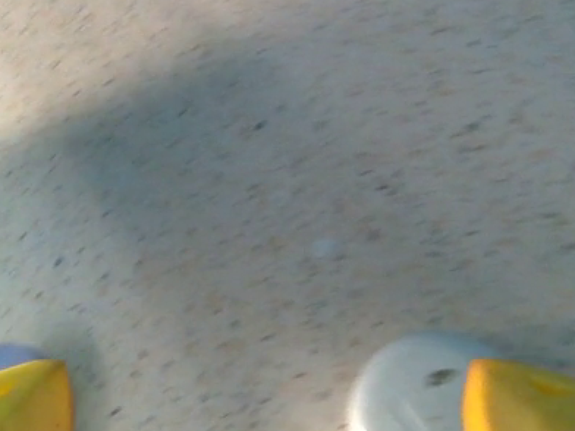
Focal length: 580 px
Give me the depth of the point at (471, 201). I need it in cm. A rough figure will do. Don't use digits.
twenty centimetres
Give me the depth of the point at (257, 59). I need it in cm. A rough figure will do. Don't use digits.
twenty-six centimetres
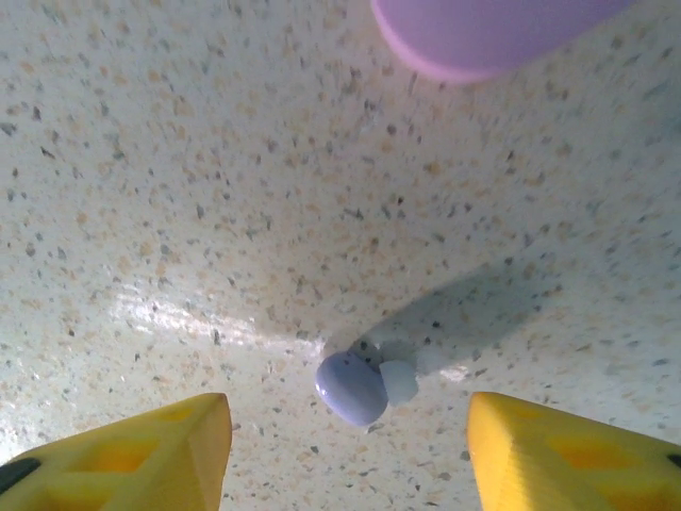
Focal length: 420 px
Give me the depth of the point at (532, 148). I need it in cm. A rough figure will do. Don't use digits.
ten centimetres
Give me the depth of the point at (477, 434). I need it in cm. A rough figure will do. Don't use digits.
nine centimetres
